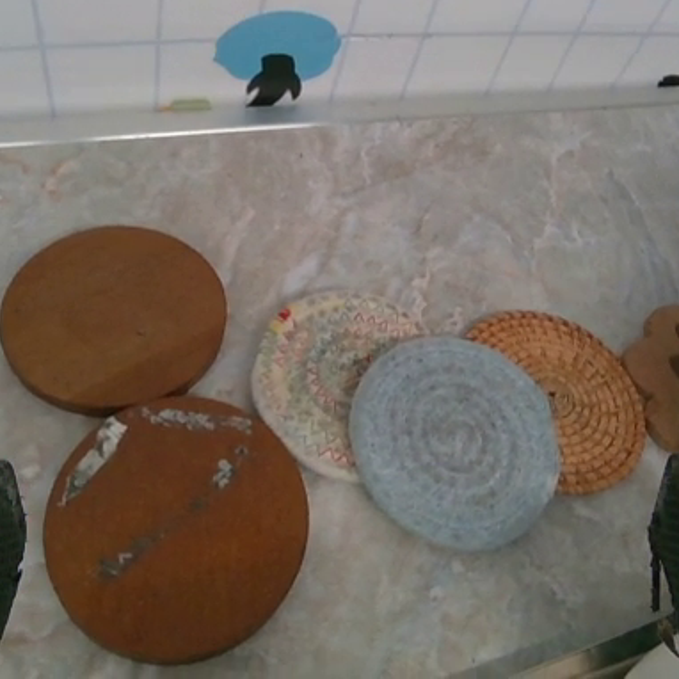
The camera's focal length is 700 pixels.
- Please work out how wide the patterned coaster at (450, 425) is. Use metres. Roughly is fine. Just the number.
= 0.10
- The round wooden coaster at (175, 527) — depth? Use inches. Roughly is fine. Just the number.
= 11
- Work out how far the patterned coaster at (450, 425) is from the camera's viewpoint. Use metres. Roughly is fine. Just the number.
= 0.34
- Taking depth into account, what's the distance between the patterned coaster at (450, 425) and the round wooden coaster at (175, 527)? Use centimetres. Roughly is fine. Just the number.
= 14
